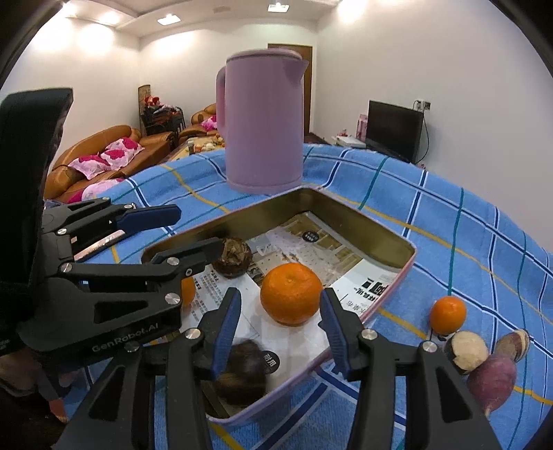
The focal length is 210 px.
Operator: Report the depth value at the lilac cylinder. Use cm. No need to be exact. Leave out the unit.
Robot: 24
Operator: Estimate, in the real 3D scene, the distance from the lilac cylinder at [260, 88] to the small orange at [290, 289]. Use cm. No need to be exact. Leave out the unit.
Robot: 26
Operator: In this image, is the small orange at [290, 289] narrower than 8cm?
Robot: yes
